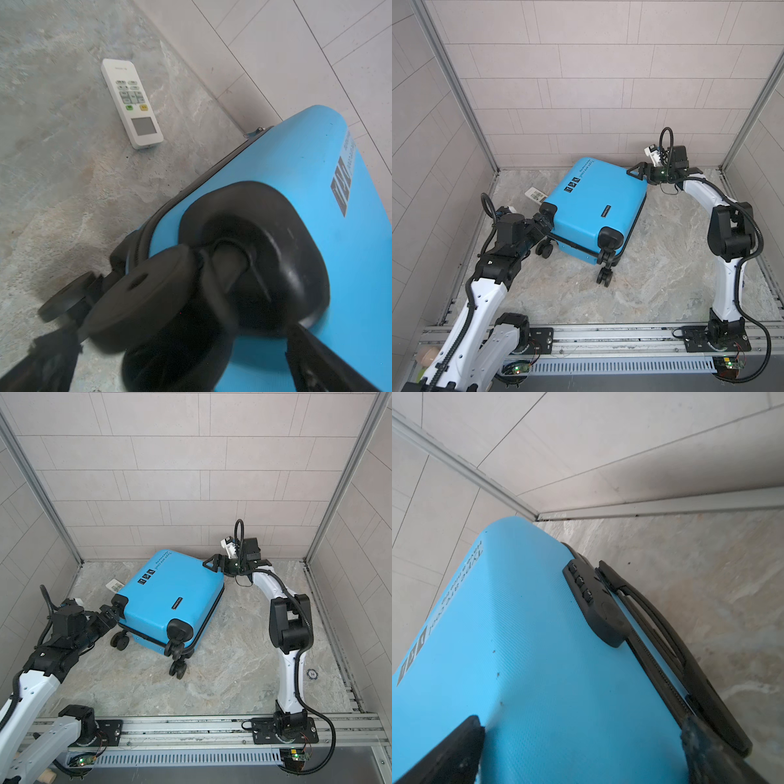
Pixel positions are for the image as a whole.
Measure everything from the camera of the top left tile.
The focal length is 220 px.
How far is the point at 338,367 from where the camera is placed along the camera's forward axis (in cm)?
6.9

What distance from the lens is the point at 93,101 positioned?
31.0 centimetres

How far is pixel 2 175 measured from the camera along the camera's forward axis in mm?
220

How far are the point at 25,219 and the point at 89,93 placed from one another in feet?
0.609

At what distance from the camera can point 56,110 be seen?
27.4 cm

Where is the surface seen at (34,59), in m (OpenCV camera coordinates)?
(-0.206, -0.162, 0.274)

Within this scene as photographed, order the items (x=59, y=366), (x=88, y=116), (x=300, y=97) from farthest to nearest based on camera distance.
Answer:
(x=300, y=97), (x=88, y=116), (x=59, y=366)

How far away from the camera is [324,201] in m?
0.169

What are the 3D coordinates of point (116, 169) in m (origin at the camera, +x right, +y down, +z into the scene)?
(-0.114, -0.035, 0.305)

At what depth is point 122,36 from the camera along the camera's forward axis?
1.251 feet

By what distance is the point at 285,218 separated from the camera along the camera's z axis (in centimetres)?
12.1

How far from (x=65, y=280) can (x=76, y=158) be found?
138 mm

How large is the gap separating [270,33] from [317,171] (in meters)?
0.401

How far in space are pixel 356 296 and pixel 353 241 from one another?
4.7cm

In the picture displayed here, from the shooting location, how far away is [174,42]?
47.8cm

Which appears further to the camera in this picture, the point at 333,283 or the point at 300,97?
the point at 300,97

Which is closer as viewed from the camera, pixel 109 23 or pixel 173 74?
pixel 109 23
